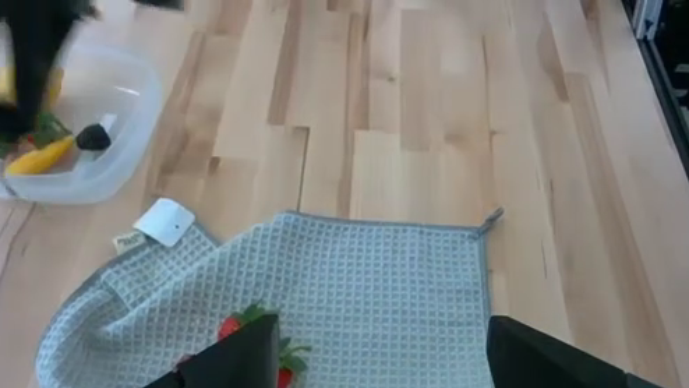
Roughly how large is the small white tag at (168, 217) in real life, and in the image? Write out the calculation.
Real size ≈ 3.4 cm
Opposite edges: (152, 237), (179, 205)
Apparent size = √((179 - 152)² + (237 - 205)²) = 42 px
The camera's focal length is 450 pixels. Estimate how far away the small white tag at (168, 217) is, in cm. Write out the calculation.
Distance = focal length · real size / apparent size = 450 · 3.4 / 42 = 36.4 cm
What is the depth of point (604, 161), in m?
0.428
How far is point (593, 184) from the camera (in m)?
0.414
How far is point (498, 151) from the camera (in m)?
0.430
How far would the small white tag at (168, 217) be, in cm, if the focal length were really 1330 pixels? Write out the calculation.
Distance = focal length · real size / apparent size = 1330 · 3.4 / 42 = 107.7 cm
